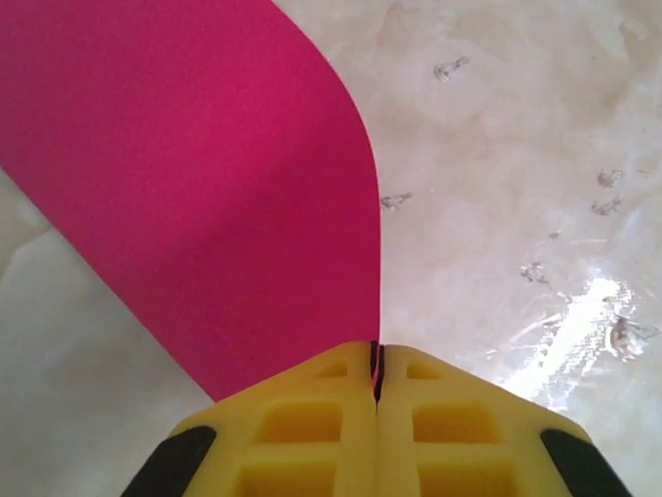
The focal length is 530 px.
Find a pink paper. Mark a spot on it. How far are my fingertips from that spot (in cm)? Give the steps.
Where the fingertips would meet: at (378, 373), depth ~ 9.4 cm
Pink paper: at (165, 114), depth ~ 16.6 cm
Forward = object depth - fingertip depth = 16.6 - 9.4 = 7.2 cm
Right of the fingertips ~ -6.7 cm
Down from the fingertips ~ -5.6 cm
Total distance = sqrt(forward**2 + right**2 + down**2) = sqrt(7.2**2 + (-6.7)**2 + (-5.6)**2) = 11.3 cm
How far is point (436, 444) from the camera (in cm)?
6.1
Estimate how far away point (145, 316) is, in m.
0.160
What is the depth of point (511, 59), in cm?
19.4
